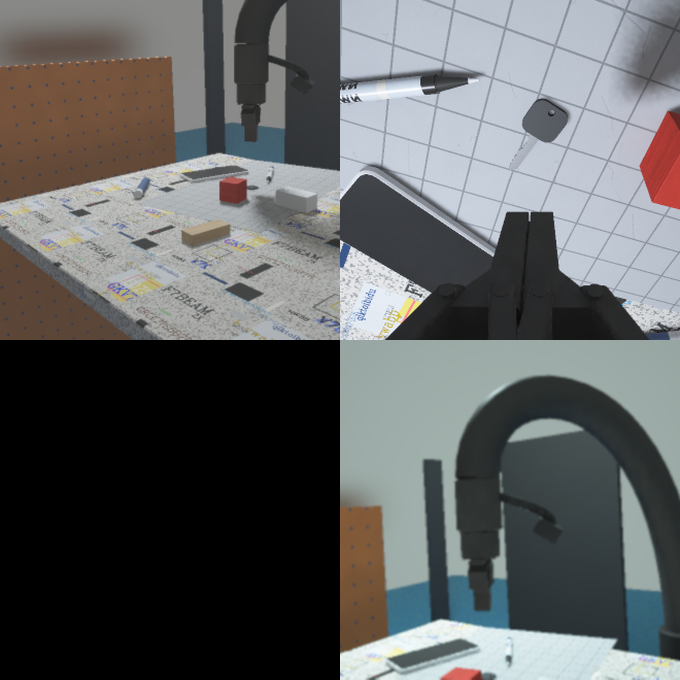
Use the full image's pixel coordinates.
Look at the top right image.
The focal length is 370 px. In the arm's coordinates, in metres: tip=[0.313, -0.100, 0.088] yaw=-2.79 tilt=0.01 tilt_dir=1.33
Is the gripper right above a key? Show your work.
Key: at (540, 127)
Spot straight below the gripper: (540, 125)
Error right in the image ≈ 0.000 m
Error up in the image ≈ -0.001 m
Image right, in the arm's axes = (cos(yaw), sin(yaw)) = (cos(-2.79), sin(-2.79)) = (-0.939, -0.344)
Image up, in the arm's axes = (-sin(yaw), cos(yaw)) = (0.344, -0.939)
Move = error right × image right + error up × image up = 0.000 × (-0.939, -0.344) + (-0.001) × (0.344, -0.939) = (0.000, 0.001) m
New position = tip + move = (0.313, -0.100) + (0.000, 0.001) = (0.313, -0.099) m
Length of the move = √(0.000² + 0.001²) = 0.001 m
Lined up (within 0.02 m)? 0.001 < 0.02, so yes
